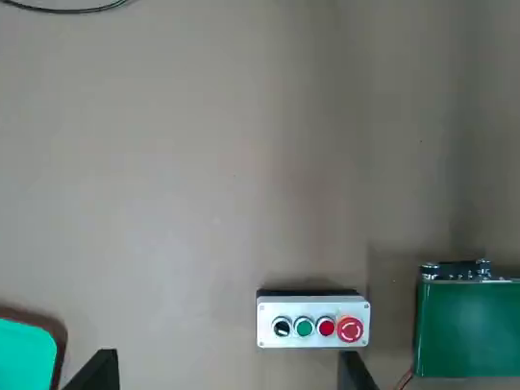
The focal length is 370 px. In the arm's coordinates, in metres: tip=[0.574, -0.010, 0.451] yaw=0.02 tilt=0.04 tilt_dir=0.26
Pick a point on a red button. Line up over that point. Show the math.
Red button: pixel (350, 329)
Where the gripper would land: (239, 234)
Error right in the image ≈ 0.161 m
Error up in the image ≈ -0.131 m
Image right, in the arm's axes = (cos(yaw), sin(yaw)) = (cos(0.02), sin(0.02)) = (1.000, 0.020)
Image up, in the arm's axes = (-sin(yaw), cos(yaw)) = (-0.020, 1.000)
Move = error right × image right + error up × image up = 0.161 × (1.000, 0.020) + (-0.131) × (-0.020, 1.000) = (0.164, -0.128) m
Target = tip + move = (0.574, -0.010) + (0.164, -0.128) = (0.738, -0.138) m
Length of the move = √(0.164² + (-0.128)²) = 0.208 m
Already lined up (within 0.02 m)? 0.208 ≥ 0.02, so no
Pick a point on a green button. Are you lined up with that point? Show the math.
Green button: pixel (303, 326)
Where the gripper would land: (239, 234)
Error right in the image ≈ 0.093 m
Error up in the image ≈ -0.129 m
Image right, in the arm's axes = (cos(yaw), sin(yaw)) = (cos(0.02), sin(0.02)) = (1.000, 0.020)
Image up, in the arm's axes = (-sin(yaw), cos(yaw)) = (-0.020, 1.000)
Move = error right × image right + error up × image up = 0.093 × (1.000, 0.020) + (-0.129) × (-0.020, 1.000) = (0.096, -0.127) m
Target = tip + move = (0.574, -0.010) + (0.096, -0.127) = (0.670, -0.137) m
Length of the move = √(0.096² + (-0.127)²) = 0.159 m
Lined up (within 0.02 m)? 0.159 ≥ 0.02, so no
